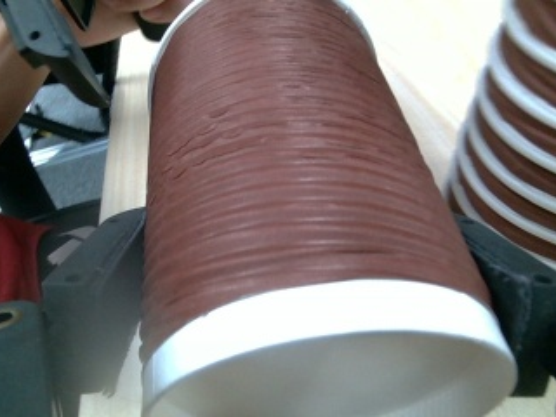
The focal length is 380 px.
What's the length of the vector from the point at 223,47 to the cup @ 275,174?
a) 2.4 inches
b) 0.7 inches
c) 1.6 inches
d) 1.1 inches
c)
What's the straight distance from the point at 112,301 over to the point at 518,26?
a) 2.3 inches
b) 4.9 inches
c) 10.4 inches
b)
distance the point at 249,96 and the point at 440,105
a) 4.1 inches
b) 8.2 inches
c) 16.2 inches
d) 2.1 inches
b)
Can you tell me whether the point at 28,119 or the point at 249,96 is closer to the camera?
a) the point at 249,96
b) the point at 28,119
a)
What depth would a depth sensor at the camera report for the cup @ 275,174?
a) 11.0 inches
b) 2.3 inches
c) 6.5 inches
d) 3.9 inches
b)
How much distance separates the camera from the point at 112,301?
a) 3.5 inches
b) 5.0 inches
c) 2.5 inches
c)
